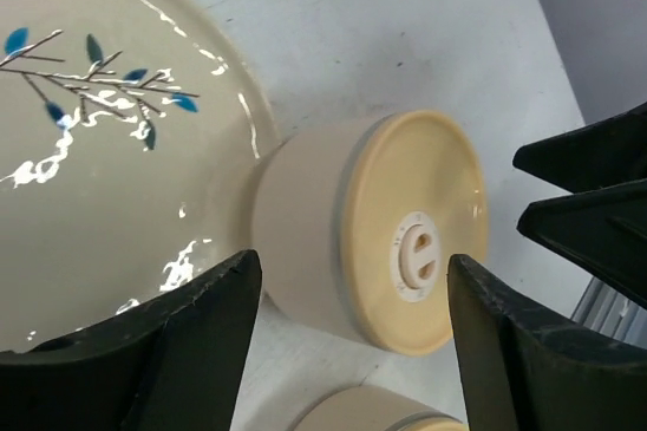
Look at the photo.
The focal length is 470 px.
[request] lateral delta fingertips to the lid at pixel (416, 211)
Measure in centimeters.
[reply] Roughly 2.7cm right for the lid at pixel (416, 211).
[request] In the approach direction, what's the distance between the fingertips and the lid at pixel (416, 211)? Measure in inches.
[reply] 2.2in.
